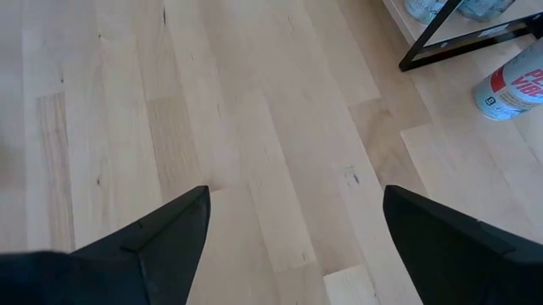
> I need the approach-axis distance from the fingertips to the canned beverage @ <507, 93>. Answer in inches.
8.1 in
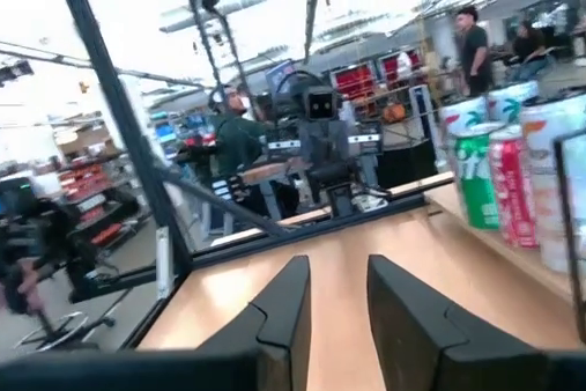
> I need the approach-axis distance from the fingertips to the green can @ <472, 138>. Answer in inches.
12.9 in
